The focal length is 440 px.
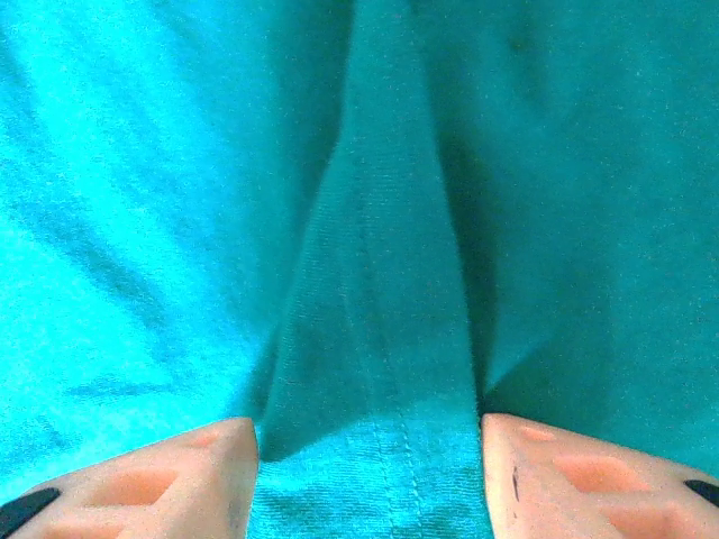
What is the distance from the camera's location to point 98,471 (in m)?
0.069

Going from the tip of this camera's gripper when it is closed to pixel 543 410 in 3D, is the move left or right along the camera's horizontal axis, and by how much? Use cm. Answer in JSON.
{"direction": "right", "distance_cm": 3.8}

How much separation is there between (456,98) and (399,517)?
8.9 cm

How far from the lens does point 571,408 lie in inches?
3.73

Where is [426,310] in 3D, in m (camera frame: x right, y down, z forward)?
(0.013, 0.009, 0.091)

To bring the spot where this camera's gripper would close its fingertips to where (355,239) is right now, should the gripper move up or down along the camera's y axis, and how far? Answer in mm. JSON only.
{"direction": "up", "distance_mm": 42}

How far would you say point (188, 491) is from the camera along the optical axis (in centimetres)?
6.3

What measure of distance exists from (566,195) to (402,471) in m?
0.067

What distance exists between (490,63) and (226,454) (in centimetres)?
8.4

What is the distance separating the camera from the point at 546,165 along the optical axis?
0.083 metres

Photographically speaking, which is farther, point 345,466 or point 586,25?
point 345,466

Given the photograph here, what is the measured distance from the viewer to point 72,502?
6.1 centimetres

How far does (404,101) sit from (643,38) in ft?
0.139

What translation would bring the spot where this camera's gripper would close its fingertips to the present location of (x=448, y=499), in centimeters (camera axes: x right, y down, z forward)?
(1.8, 1.5, 0.2)

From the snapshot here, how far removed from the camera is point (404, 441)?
9.5cm

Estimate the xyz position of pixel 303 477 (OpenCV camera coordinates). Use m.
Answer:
(-0.013, 0.047, 0.099)

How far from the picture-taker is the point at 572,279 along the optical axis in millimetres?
88

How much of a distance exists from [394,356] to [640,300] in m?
0.051

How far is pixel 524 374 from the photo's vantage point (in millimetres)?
94

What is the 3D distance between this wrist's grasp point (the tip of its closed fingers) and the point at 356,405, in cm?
0.7

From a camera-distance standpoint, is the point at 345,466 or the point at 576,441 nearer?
the point at 576,441

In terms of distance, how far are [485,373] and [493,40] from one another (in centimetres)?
6.6

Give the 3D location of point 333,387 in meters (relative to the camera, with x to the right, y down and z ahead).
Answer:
(-0.006, 0.026, 0.095)

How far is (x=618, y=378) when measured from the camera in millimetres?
91
